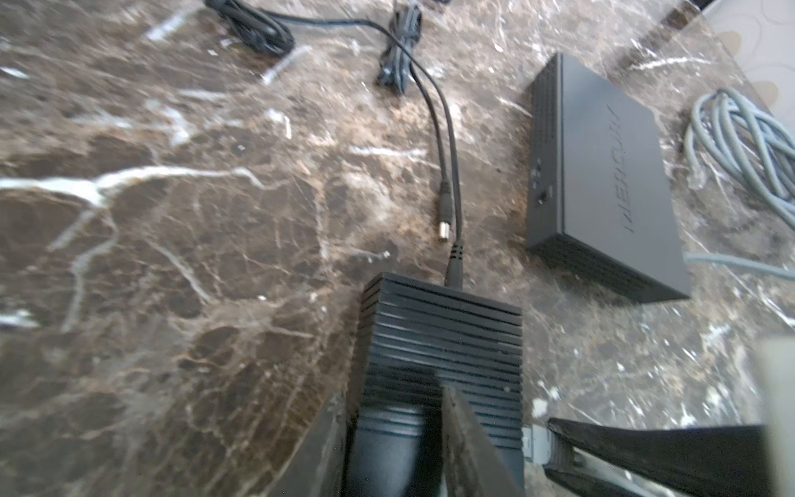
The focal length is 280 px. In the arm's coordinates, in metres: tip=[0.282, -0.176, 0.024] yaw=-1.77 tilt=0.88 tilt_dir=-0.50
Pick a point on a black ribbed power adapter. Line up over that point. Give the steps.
Black ribbed power adapter: pixel (437, 337)
Spot straight below the gripper: (391, 409)
Offset right in the picture ≈ 0.015 m
Offset up in the picture ≈ 0.021 m
Picture right, in the arm's axes = (cos(yaw), sin(yaw)) = (cos(-1.77), sin(-1.77)) = (-0.198, -0.980)
Picture up, in the arm's axes = (-sin(yaw), cos(yaw)) = (0.980, -0.198)
Move = offset right × picture right + offset up × picture up = 0.015 × (-0.198, -0.980) + 0.021 × (0.980, -0.198) = (0.018, -0.019) m
Target = tip + move = (0.282, -0.176) + (0.018, -0.019) = (0.300, -0.195) m
Length of the move = √(0.018² + (-0.019)²) = 0.026 m
Lined up before moving (within 0.02 m)? 0.026 ≥ 0.02, so no
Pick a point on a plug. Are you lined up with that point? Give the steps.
Plug: pixel (445, 197)
Spot straight below the gripper: (391, 409)
Offset right in the picture ≈ 0.038 m
Offset up in the picture ≈ 0.092 m
Picture right, in the arm's axes = (cos(yaw), sin(yaw)) = (cos(-1.77), sin(-1.77)) = (-0.198, -0.980)
Picture up, in the arm's axes = (-sin(yaw), cos(yaw)) = (0.980, -0.198)
Move = offset right × picture right + offset up × picture up = 0.038 × (-0.198, -0.980) + 0.092 × (0.980, -0.198) = (0.083, -0.055) m
Target = tip + move = (0.282, -0.176) + (0.083, -0.055) = (0.365, -0.231) m
Length of the move = √(0.083² + (-0.055)²) = 0.100 m
Lined up (within 0.02 m)? 0.100 ≥ 0.02, so no
